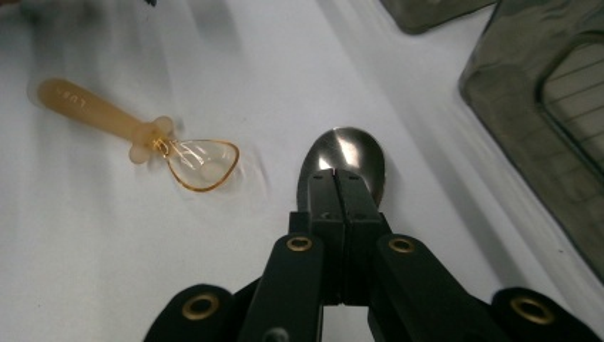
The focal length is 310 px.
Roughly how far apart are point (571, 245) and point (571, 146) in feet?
0.136

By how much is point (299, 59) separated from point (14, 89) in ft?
0.577

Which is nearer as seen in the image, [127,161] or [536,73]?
[536,73]

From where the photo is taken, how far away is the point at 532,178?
121 millimetres

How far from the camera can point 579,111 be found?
0.442 ft

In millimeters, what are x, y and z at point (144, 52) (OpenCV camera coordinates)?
(-96, -72, 188)

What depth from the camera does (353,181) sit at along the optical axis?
92mm

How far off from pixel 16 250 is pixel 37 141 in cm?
6.0

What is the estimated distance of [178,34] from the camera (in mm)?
190

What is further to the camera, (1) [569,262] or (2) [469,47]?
(2) [469,47]

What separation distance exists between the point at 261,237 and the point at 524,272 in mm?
101

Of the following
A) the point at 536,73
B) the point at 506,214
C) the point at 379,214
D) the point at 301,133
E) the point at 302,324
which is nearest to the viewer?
the point at 302,324

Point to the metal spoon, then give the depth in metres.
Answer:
(346, 158), 0.106 metres

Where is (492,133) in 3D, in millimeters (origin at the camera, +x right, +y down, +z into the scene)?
(84, -17, 136)

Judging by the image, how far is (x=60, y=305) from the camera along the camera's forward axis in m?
0.131

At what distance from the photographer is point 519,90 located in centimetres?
11.2

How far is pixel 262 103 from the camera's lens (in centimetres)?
16.0

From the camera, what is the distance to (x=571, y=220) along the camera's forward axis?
11.0 cm
